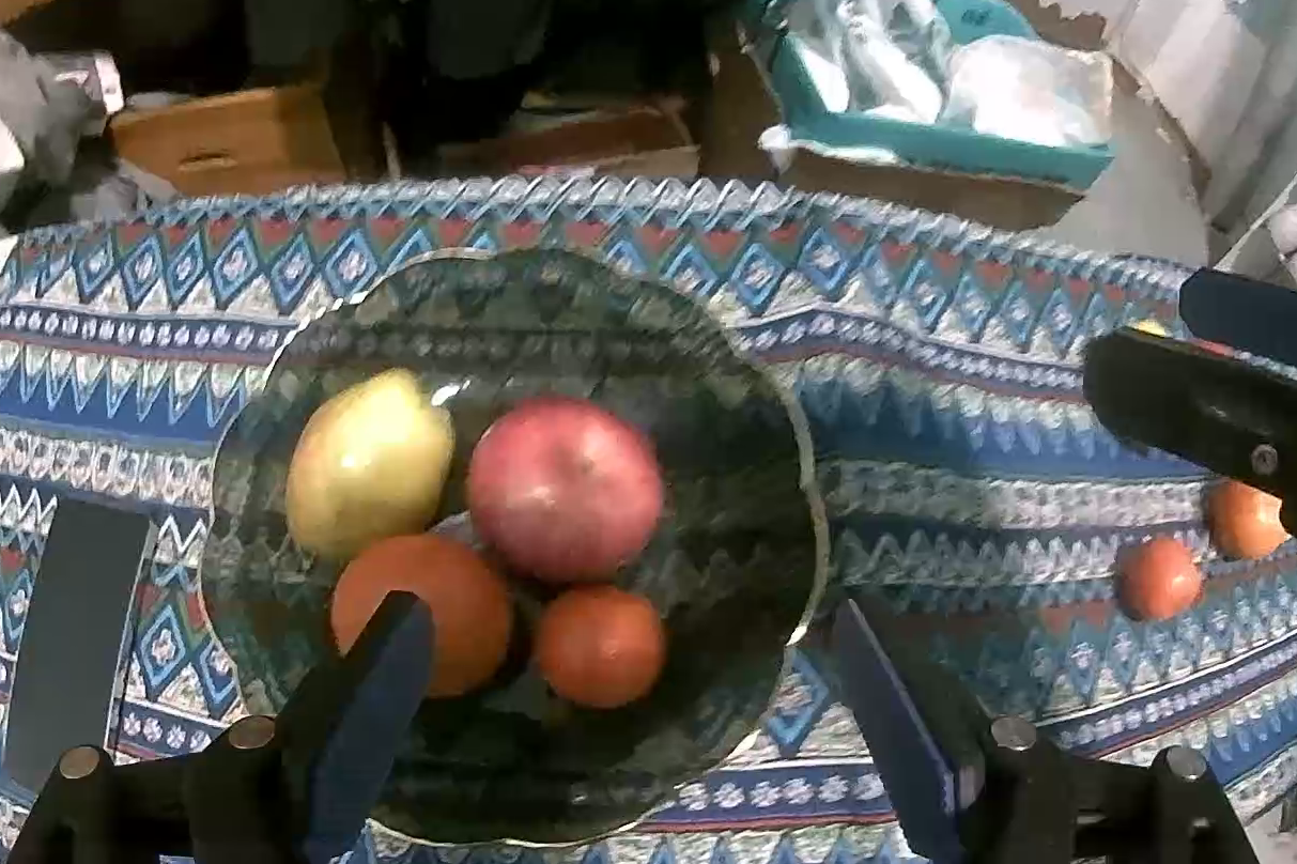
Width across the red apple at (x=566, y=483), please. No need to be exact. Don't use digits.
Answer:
Seventy-one millimetres.
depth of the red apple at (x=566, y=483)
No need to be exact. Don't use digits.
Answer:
Two hundred twenty-eight millimetres.
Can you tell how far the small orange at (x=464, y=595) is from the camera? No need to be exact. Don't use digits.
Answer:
Two hundred eighteen millimetres.
